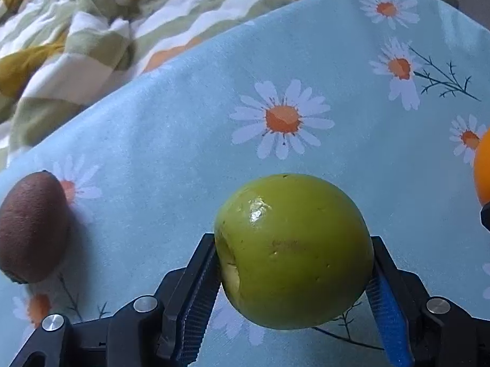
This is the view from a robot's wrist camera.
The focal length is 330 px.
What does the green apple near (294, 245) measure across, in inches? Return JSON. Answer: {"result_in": 1.8}
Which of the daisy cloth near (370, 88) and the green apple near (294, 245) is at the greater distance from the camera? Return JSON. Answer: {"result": "daisy cloth"}
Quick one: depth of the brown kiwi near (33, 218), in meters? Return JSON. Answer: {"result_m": 0.130}
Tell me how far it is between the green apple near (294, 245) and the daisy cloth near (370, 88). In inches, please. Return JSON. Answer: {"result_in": 6.3}
